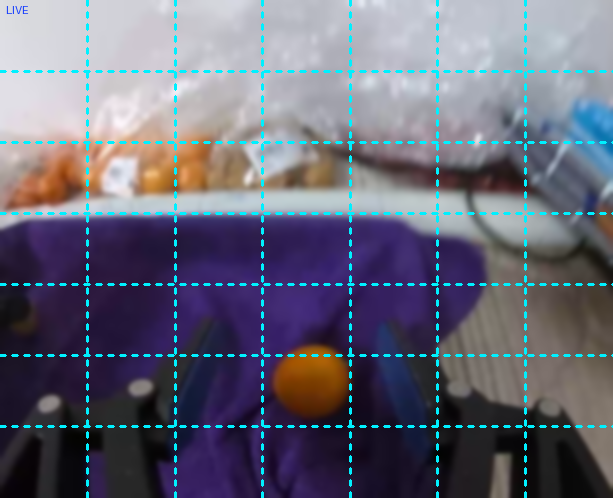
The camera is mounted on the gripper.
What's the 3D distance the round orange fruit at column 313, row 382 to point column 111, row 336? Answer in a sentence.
The real-world distance between the round orange fruit at column 313, row 382 and point column 111, row 336 is approximately 136 mm.
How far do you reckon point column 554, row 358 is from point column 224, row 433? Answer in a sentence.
The 3D distance between point column 554, row 358 and point column 224, row 433 comes to 193 mm.
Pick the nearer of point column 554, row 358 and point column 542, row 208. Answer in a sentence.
Comparing point column 554, row 358 and point column 542, row 208, the smaller distance from the camera belongs to point column 554, row 358.
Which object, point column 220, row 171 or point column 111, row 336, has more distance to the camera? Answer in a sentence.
Depth comparison of point column 220, row 171 and point column 111, row 336: the farther is point column 220, row 171.
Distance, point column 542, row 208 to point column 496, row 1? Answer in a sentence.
The distance of point column 542, row 208 from point column 496, row 1 is about 234 mm.
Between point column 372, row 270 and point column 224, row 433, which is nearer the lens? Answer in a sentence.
Looking at point column 224, row 433 and point column 372, row 270, the camera sits closer to point column 224, row 433.
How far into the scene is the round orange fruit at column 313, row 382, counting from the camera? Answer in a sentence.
The estimated depth of the round orange fruit at column 313, row 382 from the camera is 130 mm.
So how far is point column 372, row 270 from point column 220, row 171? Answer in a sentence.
Taking depth into account, point column 372, row 270 and point column 220, row 171 are 153 mm apart.
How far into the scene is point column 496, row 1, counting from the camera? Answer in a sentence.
From the lens, point column 496, row 1 is about 227 mm away.
